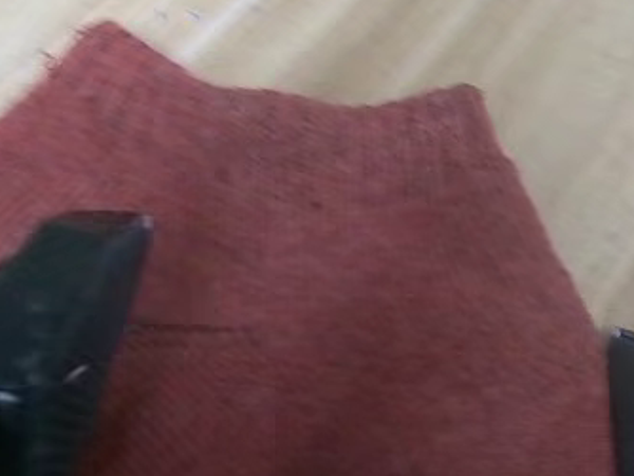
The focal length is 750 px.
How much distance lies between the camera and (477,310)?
0.10 metres

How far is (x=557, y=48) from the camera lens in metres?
0.14

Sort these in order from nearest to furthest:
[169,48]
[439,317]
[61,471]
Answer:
[61,471] → [439,317] → [169,48]

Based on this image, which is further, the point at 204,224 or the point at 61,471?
the point at 204,224

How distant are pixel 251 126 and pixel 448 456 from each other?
5.5 centimetres

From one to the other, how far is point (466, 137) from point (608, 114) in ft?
0.12

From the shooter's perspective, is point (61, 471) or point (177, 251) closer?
point (61, 471)

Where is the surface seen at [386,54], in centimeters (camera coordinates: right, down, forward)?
(1.3, -3.5, 14.3)

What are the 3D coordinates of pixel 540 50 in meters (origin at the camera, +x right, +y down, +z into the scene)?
(0.041, -0.035, 0.139)

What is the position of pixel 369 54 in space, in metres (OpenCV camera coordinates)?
(0.010, -0.035, 0.143)

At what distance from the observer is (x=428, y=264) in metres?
0.10

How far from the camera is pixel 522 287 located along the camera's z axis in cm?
9.8

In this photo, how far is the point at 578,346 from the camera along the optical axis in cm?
9.4

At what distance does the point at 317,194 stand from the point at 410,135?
0.055ft

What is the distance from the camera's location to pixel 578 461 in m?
0.09

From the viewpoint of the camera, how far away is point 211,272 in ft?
0.33

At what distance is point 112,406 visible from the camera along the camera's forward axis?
0.297 ft

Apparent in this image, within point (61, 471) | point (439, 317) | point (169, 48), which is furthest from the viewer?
point (169, 48)

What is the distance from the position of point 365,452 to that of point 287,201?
36 mm

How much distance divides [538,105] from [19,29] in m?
0.10

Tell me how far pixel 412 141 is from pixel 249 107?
2.5 cm

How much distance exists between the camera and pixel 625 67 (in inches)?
5.28
